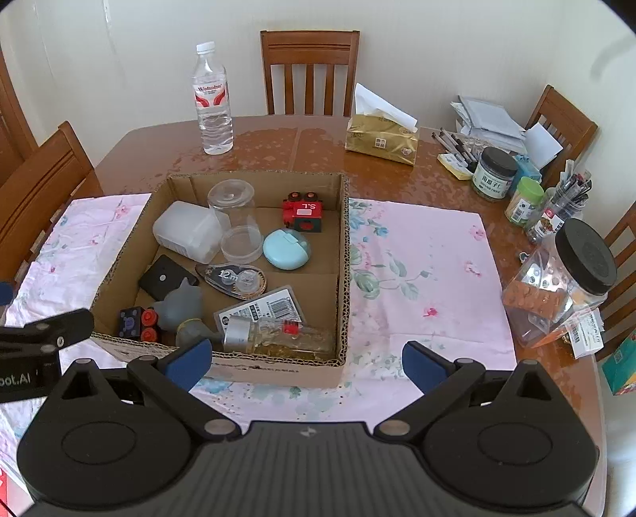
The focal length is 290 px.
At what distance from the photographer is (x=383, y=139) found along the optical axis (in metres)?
0.479

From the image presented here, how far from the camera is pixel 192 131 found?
596 mm

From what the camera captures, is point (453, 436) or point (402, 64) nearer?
point (453, 436)

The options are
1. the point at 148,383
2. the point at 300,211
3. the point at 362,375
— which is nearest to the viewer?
the point at 148,383

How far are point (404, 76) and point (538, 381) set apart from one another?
53.20 inches

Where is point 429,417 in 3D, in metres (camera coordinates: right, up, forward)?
(0.028, -0.034, 0.059)

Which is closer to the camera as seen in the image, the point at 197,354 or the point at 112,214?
the point at 197,354

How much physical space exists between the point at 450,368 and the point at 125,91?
5.513 ft

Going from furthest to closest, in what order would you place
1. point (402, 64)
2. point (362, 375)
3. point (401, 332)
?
point (402, 64), point (401, 332), point (362, 375)

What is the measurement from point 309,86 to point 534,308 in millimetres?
1156

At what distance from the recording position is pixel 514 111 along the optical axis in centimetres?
103.6

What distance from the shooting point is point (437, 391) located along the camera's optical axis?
0.070 metres

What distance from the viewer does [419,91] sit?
107.3cm

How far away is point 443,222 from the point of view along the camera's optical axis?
0.414 meters

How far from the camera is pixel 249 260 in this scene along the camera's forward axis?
0.345 meters

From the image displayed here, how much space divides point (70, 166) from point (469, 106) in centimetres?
139.7

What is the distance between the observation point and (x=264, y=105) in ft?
3.930

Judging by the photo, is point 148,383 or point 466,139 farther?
point 466,139

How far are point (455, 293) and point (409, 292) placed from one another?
0.065 meters

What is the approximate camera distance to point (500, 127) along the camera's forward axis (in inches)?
34.36

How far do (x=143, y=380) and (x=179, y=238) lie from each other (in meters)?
0.289

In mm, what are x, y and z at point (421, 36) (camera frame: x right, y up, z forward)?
(467, 973, 860)

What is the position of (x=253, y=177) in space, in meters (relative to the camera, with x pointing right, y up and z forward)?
(-0.073, 0.127, 0.377)
